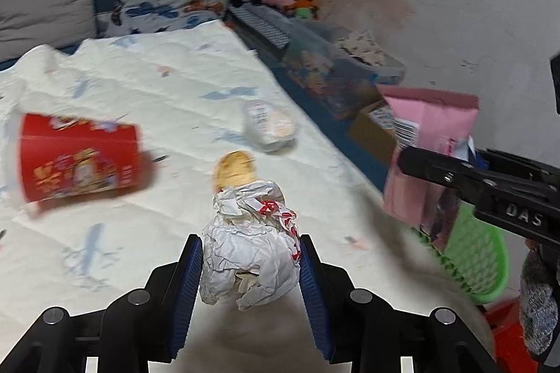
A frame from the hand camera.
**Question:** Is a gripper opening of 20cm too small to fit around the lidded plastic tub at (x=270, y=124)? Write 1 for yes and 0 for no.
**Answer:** 0

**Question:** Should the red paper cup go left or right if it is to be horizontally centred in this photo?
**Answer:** Right.

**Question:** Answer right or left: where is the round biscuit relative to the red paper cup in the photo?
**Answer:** Right.

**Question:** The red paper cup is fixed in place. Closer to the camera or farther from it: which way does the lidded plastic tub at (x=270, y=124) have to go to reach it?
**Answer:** Closer.

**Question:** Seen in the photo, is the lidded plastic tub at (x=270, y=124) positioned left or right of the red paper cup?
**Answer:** Right.

